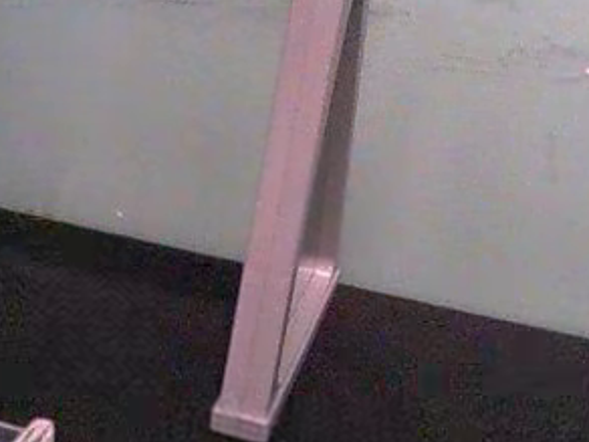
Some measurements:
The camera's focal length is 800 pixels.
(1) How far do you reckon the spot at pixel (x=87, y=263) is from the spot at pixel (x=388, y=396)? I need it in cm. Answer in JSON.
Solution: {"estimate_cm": 19.9}
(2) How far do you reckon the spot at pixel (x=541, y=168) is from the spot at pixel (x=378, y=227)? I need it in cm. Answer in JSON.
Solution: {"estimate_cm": 10.0}
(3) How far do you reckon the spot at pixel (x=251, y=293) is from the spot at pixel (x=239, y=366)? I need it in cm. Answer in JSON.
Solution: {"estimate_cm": 3.2}
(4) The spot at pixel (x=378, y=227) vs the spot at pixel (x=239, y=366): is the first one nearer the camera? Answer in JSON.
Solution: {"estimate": false}
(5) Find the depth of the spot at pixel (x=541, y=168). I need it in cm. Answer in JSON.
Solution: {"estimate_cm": 45.0}
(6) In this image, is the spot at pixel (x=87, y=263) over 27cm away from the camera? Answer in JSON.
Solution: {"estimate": true}
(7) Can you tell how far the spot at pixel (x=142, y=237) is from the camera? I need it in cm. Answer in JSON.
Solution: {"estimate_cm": 52.0}
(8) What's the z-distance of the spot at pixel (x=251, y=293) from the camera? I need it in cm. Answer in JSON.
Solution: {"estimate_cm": 32.8}
